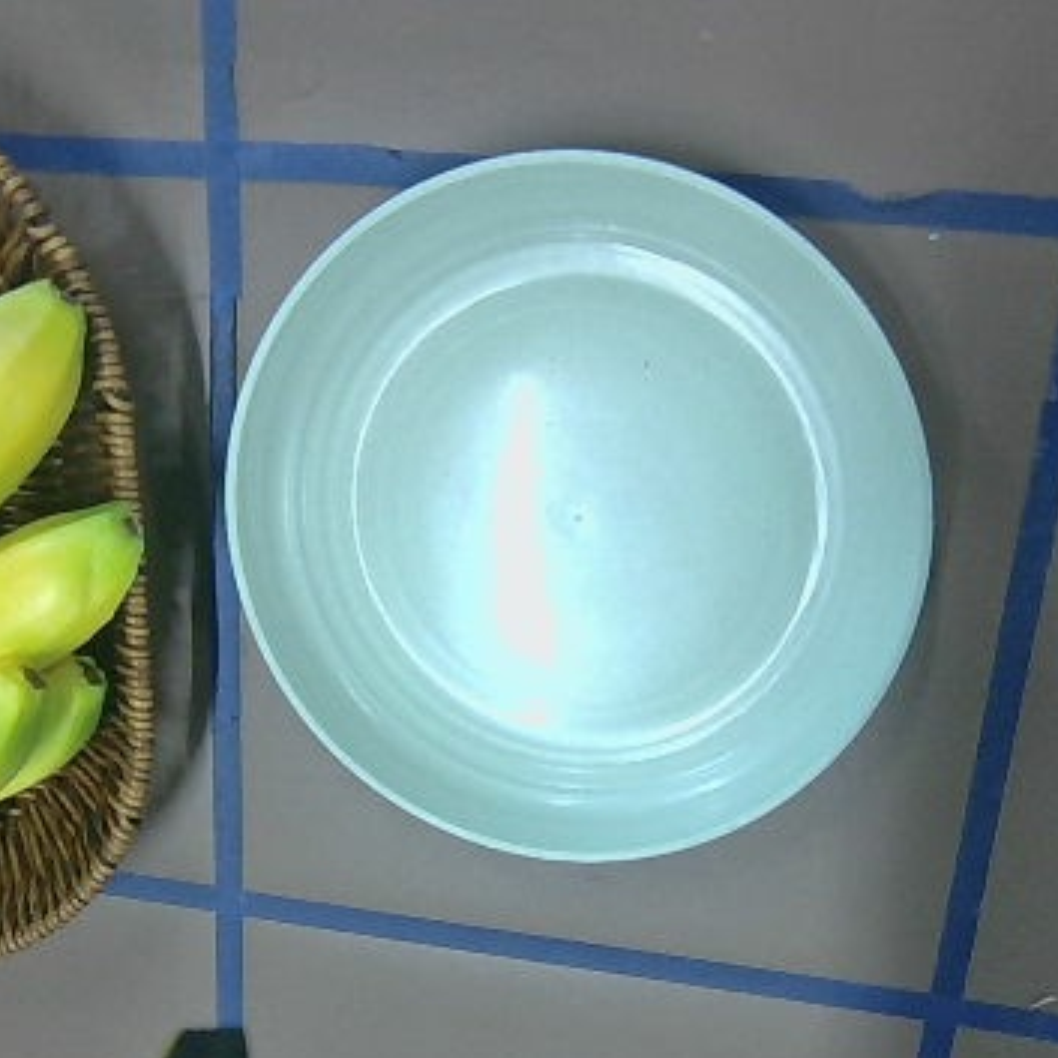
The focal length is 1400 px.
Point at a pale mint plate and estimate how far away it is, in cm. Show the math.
Pixel: (582, 478)
Edge pixels: (325, 253), (831, 759)
Size in pixels = sqrt((831 - 325)^2 + (759 - 253)^2) = 716 px
Physical size ≈ 19.5 cm
Distance from the camera = focal length * physical size / size in pixels = 1400 * 19.5 / 716 = 38.1 cm
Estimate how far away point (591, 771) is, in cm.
42.0
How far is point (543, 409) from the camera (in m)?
0.393
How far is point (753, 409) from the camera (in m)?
0.383
